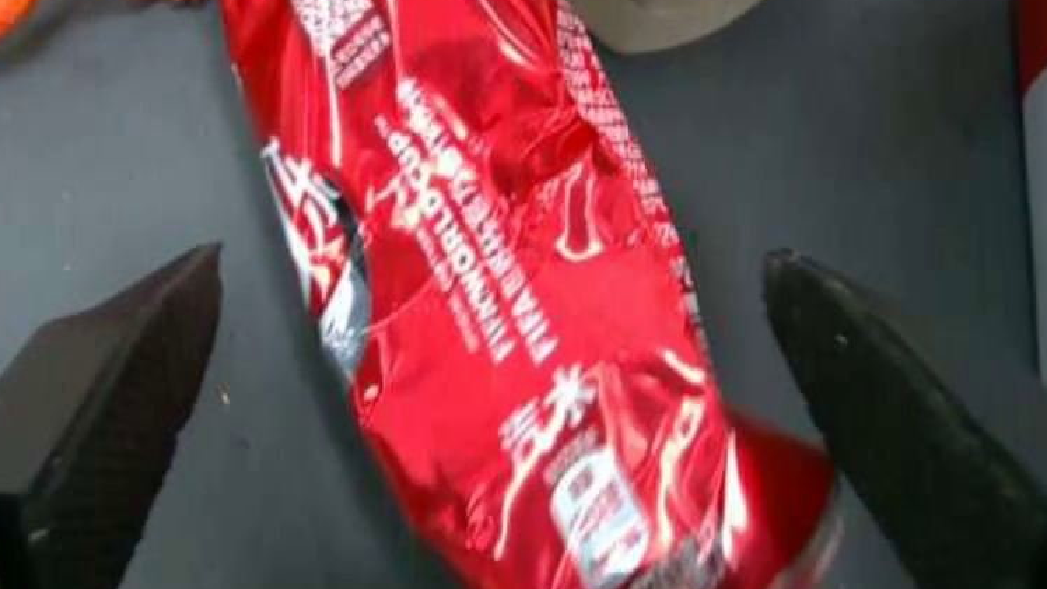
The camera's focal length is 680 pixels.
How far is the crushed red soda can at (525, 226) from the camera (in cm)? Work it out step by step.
Real size ≈ 6.1 cm
Opposite edges: (324, 340), (644, 160)
Size in pixels = √((644 - 324)² + (340 - 160)²) = 367 px
Depth = focal length · real size / size in pixels = 680 · 6.1 / 367 = 11.3 cm
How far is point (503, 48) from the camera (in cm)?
12.1
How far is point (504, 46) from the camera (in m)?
0.121
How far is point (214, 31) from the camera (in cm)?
18.6
